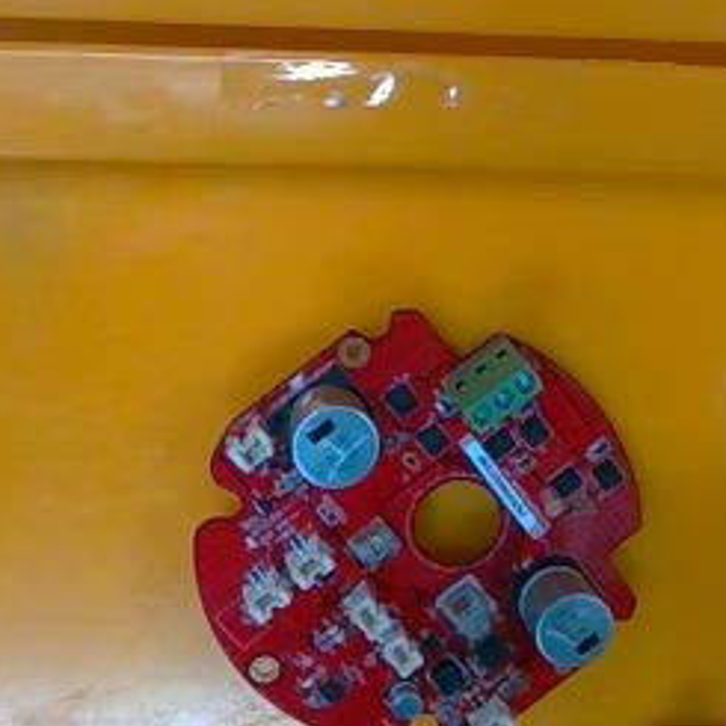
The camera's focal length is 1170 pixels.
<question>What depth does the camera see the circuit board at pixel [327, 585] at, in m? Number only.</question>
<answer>0.237</answer>
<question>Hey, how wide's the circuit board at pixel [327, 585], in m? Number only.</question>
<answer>0.090</answer>
